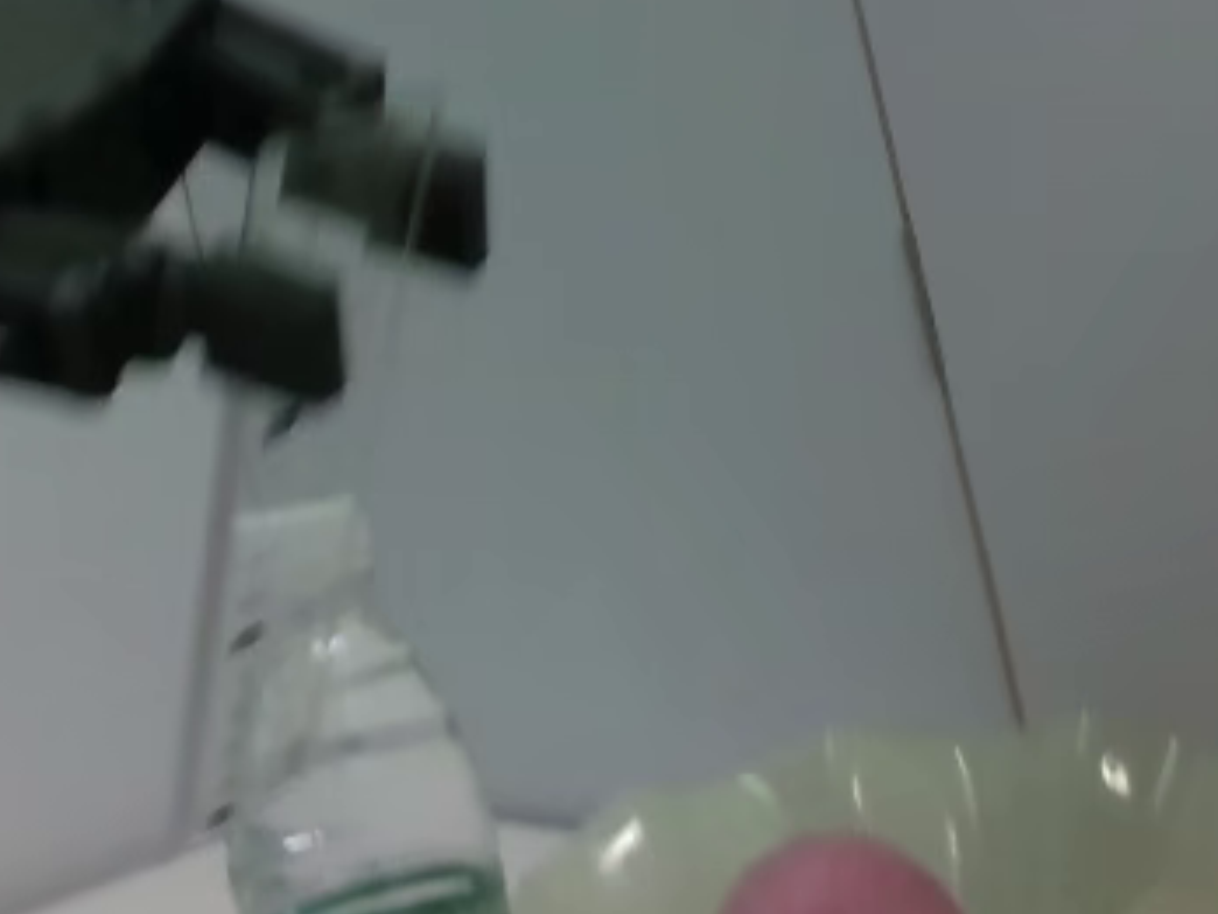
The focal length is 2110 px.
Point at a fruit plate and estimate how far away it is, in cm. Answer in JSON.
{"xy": [1086, 842], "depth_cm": 61.2}
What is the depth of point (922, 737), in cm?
65.2
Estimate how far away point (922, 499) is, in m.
0.679
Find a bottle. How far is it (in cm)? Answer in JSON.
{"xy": [362, 842], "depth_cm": 46.5}
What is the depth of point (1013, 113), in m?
0.631
